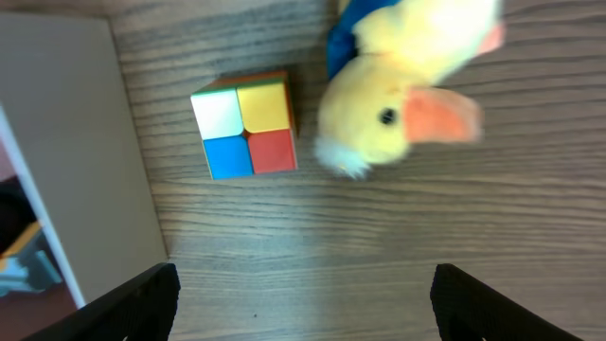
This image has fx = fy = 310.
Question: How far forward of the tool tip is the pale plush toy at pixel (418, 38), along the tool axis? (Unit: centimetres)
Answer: In the pointing direction, the distance still to close between the jaws and the pale plush toy at pixel (418, 38) is 6.8 cm.

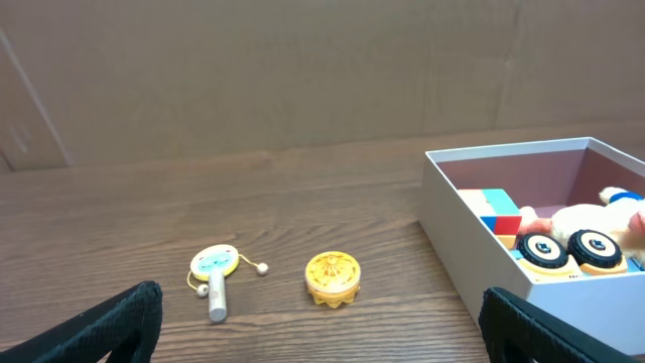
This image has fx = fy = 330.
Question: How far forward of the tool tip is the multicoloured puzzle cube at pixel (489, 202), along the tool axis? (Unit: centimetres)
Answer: In the pointing direction, the distance still to close between the jaws and the multicoloured puzzle cube at pixel (489, 202) is 22.3 cm.

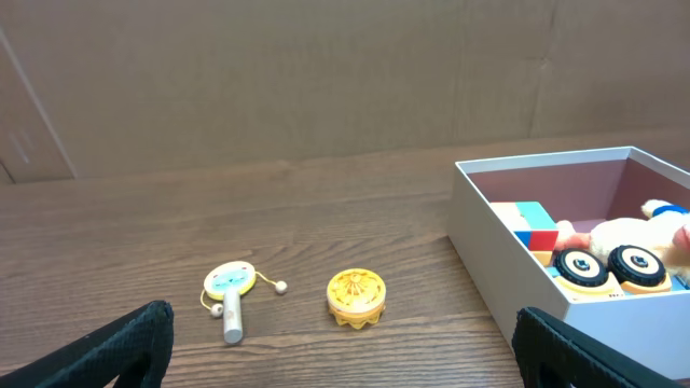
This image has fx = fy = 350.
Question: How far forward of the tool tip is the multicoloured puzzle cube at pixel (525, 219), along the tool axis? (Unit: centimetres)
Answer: In the pointing direction, the distance still to close between the jaws and the multicoloured puzzle cube at pixel (525, 219) is 21.7 cm.

